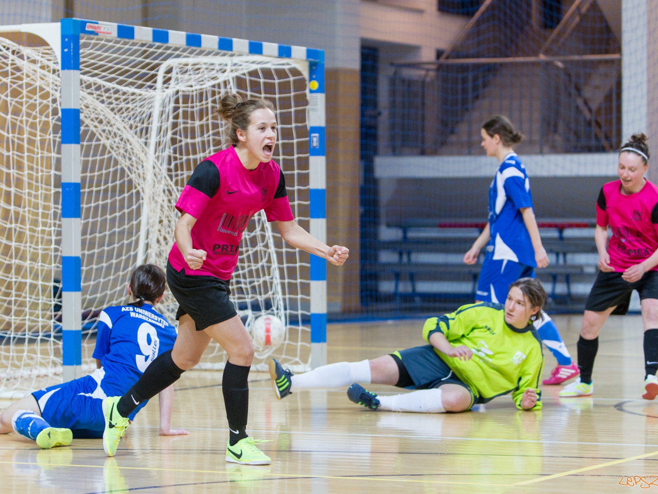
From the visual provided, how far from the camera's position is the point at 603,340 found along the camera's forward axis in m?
14.9

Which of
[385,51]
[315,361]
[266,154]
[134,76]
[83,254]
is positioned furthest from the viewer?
[385,51]

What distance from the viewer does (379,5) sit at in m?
22.0

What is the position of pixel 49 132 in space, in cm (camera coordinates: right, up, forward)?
(-245, 100, 1464)

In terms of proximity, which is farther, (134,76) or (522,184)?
(134,76)

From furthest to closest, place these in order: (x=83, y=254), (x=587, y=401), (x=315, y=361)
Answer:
(x=83, y=254), (x=315, y=361), (x=587, y=401)

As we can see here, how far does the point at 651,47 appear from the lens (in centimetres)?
1991

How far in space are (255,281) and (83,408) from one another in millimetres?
6728

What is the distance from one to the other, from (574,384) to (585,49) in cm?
1631

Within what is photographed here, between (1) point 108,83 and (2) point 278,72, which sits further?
(2) point 278,72

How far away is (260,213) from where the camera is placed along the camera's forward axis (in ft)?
42.5

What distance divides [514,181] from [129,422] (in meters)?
3.44

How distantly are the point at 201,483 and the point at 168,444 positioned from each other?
4.63ft

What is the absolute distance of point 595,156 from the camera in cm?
2093

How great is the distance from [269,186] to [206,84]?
5.81 meters

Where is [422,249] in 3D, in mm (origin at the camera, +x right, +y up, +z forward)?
(1238, -37, 22148)

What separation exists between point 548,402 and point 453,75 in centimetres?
1506

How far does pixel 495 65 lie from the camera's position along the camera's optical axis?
23983 mm

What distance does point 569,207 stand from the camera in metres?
24.2

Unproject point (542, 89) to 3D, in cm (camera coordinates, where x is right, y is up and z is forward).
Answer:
(288, 213, 2256)

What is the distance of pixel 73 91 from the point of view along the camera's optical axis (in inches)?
325

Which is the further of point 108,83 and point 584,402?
point 108,83

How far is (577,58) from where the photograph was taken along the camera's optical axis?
21.8m
